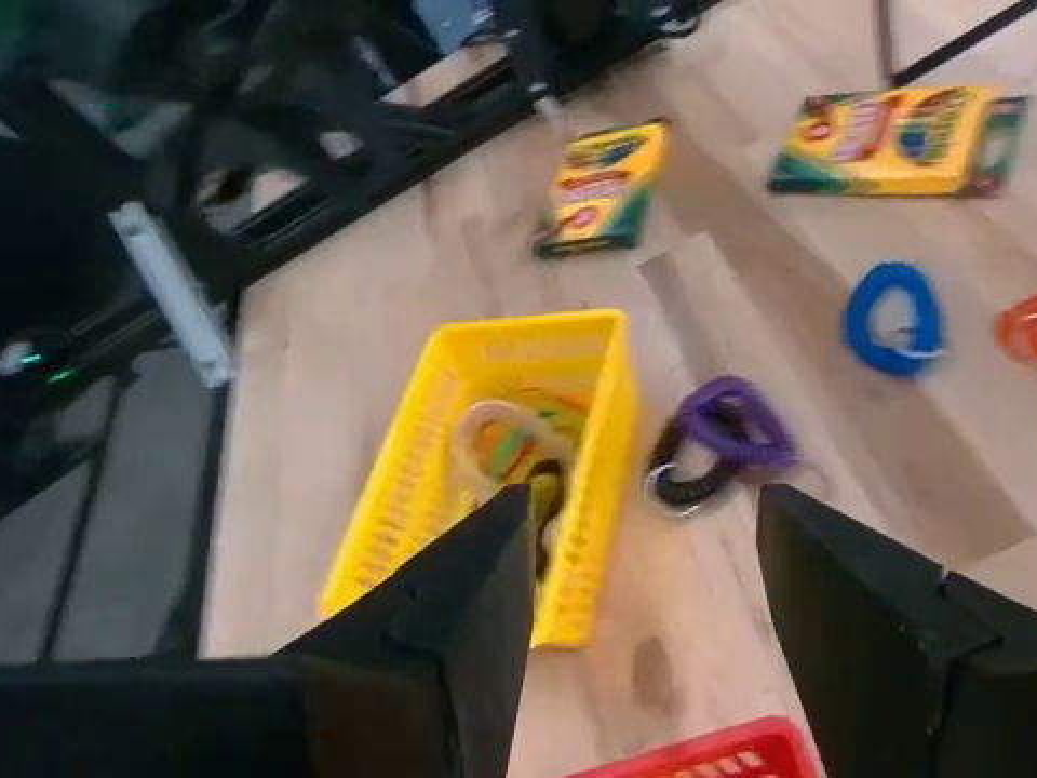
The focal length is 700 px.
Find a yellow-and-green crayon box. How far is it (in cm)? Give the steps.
Location: (904, 141)
Edge pixels: (787, 141), (1016, 141)
Size in the image = 1016 - 787 = 229 px
Real size ≈ 11.4 cm
Depth = focal length * real size / size in the image = 700 * 11.4 / 229 = 34.8 cm
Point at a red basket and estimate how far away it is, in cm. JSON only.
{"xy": [755, 748], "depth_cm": 21.0}
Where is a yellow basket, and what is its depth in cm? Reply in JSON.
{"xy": [558, 353], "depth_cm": 34.6}
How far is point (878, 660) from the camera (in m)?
0.071
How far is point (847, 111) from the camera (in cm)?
39.1
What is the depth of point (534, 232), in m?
0.473
